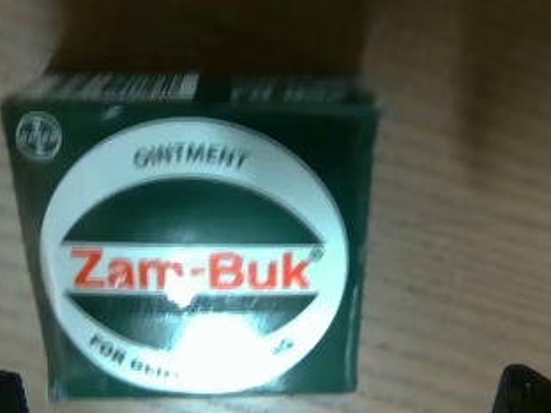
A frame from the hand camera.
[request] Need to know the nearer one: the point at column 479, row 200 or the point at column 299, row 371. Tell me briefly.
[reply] Looks like the point at column 299, row 371.
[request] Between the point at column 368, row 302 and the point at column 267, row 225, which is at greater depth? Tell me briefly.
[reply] Probably the point at column 368, row 302.
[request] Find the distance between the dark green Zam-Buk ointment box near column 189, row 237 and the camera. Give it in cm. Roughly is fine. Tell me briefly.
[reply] I'd estimate 10 cm.
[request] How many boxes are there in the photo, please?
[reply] There is one box.
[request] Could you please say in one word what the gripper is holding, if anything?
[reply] Nothing
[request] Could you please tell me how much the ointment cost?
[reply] I'm sorry, but the photo doesn't show what it cost.
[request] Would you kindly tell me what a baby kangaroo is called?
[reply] A joey
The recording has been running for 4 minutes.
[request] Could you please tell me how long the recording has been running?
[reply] It has been running for 4 minutes.
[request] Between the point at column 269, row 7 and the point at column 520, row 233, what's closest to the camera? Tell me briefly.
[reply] That's the point at column 269, row 7.
